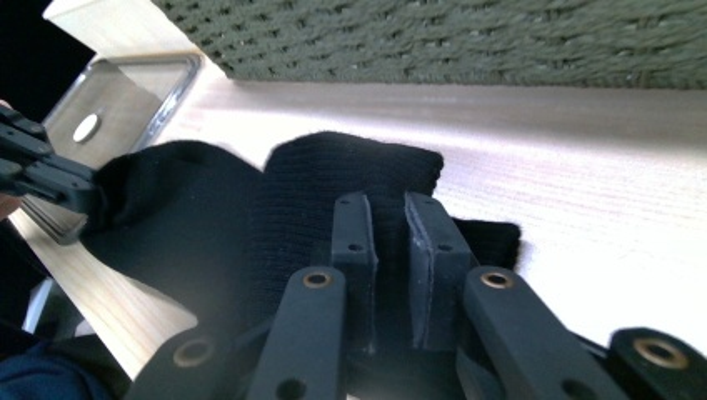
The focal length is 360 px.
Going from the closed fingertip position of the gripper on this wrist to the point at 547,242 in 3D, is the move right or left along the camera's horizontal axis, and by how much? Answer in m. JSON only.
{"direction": "right", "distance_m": 0.058}

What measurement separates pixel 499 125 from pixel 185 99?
0.272 m

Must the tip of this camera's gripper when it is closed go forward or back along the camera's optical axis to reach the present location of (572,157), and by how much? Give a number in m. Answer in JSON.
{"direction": "forward", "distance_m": 0.019}

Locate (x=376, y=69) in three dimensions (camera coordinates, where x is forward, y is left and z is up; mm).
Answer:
(190, -12, 68)

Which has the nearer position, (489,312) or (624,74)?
(489,312)

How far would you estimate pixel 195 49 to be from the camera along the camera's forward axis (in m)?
0.347

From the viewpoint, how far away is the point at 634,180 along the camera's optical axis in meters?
0.118

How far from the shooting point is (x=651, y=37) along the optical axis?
112 millimetres

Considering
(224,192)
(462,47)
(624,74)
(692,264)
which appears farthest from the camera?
(224,192)

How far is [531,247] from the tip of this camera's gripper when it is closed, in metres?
0.055

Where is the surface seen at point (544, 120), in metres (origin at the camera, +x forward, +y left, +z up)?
(0.143, -0.076, 0.031)

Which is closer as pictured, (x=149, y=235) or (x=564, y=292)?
(x=564, y=292)

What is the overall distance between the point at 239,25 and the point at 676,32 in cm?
20.4

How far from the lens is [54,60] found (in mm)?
1086

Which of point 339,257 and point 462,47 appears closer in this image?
point 339,257

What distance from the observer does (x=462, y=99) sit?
6.59 inches

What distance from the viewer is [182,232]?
211 millimetres

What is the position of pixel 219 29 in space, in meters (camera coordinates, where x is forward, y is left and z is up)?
(0.230, 0.085, 0.108)

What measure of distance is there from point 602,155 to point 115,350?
0.260 meters

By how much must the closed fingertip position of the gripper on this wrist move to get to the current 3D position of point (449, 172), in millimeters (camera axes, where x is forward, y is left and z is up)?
(42, -32, 18)

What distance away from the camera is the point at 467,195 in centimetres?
14.5

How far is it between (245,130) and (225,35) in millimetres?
61

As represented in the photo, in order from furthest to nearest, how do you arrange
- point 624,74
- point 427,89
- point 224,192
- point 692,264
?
1. point 224,192
2. point 427,89
3. point 624,74
4. point 692,264

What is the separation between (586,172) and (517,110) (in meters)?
0.039

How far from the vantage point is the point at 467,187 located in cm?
14.7

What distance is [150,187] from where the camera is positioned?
23.5cm
